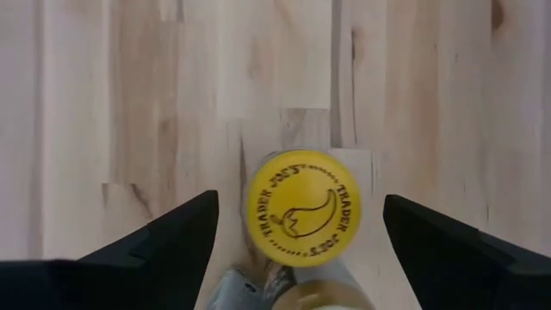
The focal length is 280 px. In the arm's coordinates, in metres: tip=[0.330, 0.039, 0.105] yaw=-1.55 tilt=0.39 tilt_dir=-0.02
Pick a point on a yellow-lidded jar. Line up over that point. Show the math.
Yellow-lidded jar: at (303, 207)
Going straight down, the gripper lands at: (303, 203)
Error right in the picture: about 0.000 m
Error up in the picture: about -0.002 m
Picture right, in the arm's axes = (cos(yaw), sin(yaw)) = (cos(-1.55), sin(-1.55)) = (0.021, -1.000)
Picture up, in the arm's axes = (-sin(yaw), cos(yaw)) = (1.000, 0.021)
Move = error right * picture right + error up * picture up = 0.000 * (0.021, -1.000) + (-0.002) * (1.000, 0.021) = (-0.002, 0.000) m
New position = tip + move = (0.330, 0.039) + (-0.002, 0.000) = (0.328, 0.039) m
Distance to move = sqrt((-0.002)^2 + 0.000^2) = 0.002 m
Lined up to begin with (within 0.02 m)? 0.002 < 0.02, so yes
